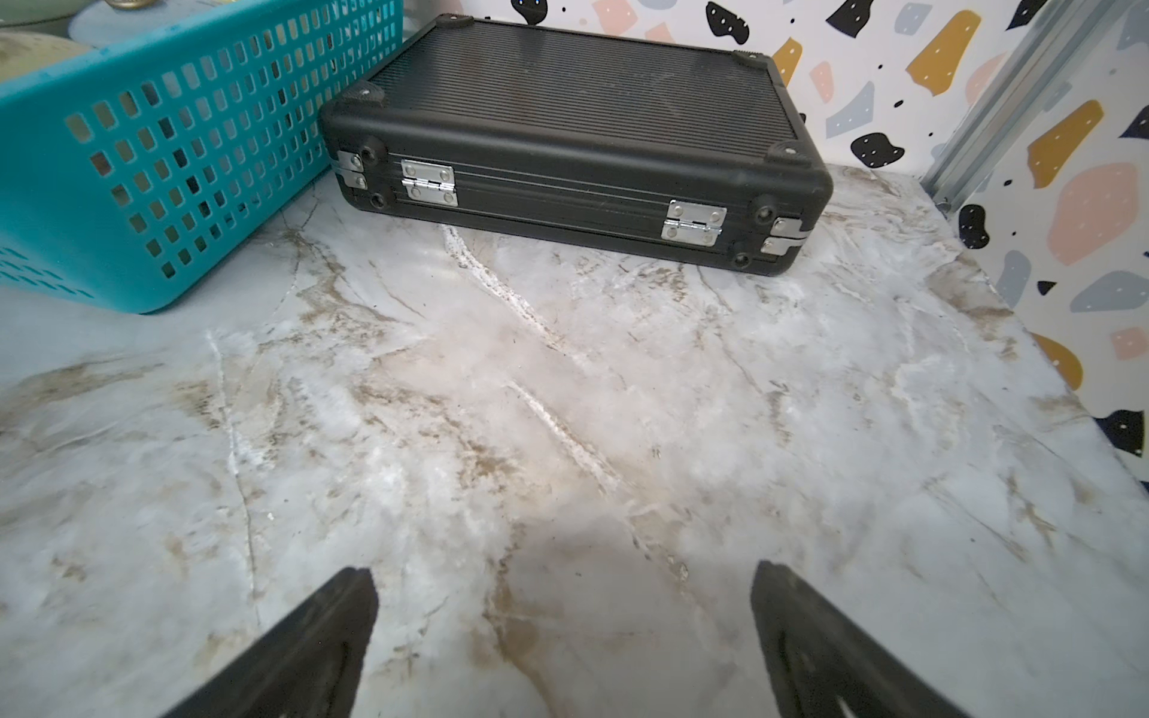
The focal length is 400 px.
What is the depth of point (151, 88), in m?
0.167
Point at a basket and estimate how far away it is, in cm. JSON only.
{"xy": [156, 156], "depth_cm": 17.8}
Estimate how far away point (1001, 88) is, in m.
0.343
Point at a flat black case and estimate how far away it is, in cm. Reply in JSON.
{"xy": [578, 124], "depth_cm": 23.9}
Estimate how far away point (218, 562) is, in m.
0.145
